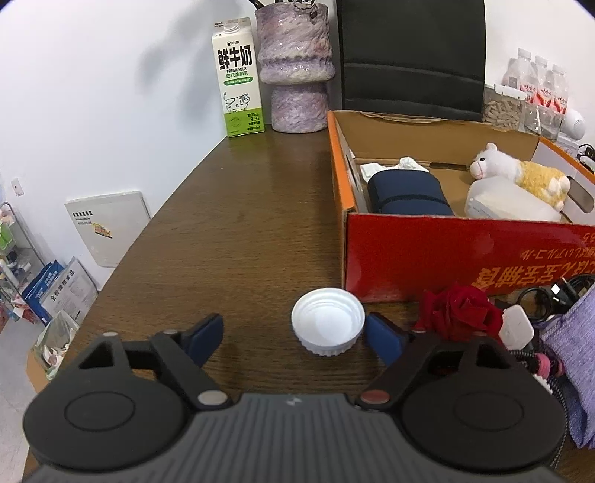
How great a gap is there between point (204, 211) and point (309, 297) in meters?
0.177

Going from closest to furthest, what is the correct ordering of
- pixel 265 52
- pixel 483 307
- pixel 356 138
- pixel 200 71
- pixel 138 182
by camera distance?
pixel 483 307
pixel 356 138
pixel 265 52
pixel 200 71
pixel 138 182

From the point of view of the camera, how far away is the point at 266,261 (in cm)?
21.8

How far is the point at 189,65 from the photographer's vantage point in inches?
19.21

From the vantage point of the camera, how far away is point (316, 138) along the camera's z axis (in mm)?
438

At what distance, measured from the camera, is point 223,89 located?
43.1 centimetres

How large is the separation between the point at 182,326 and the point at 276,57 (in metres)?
0.413

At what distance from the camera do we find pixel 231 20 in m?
0.369

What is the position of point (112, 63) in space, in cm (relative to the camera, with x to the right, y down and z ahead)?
(-46.4, -47.1, 47.3)

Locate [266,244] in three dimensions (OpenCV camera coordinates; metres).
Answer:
(-0.024, -0.003, 0.234)

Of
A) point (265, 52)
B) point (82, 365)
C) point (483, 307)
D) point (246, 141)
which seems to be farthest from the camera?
point (246, 141)

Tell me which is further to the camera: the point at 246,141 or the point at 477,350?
the point at 246,141

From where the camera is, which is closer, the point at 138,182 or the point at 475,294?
the point at 475,294

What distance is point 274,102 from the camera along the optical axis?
0.453 metres

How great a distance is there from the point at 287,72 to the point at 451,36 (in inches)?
11.42

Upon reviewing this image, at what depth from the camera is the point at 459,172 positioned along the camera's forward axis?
312mm

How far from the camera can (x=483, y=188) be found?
206 mm

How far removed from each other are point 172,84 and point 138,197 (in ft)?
1.189

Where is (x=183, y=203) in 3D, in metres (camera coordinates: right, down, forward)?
(-0.131, -0.053, 0.306)

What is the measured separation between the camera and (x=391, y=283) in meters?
0.158

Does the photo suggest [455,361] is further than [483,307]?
No

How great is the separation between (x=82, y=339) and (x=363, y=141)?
14.25 inches

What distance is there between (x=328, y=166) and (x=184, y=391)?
326 mm
